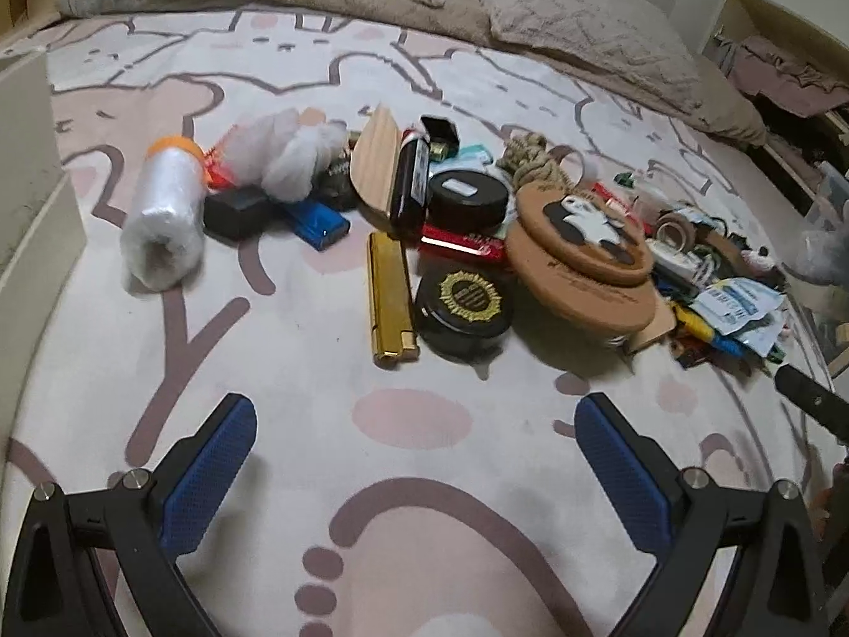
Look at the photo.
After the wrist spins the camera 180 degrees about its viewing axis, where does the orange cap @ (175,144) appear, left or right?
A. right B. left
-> A. right
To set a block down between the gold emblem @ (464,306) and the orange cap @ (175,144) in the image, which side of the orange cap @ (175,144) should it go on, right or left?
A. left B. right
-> B. right
